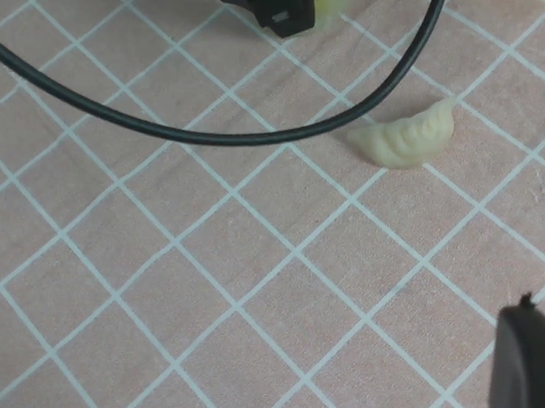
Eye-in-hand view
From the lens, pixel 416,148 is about 36 centimeters away.
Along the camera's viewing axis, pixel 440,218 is 36 centimeters out.
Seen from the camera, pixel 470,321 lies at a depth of 34 centimeters.
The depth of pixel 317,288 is 36 centimeters.
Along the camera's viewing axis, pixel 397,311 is 34 centimeters out.
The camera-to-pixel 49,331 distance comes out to 37 centimeters.
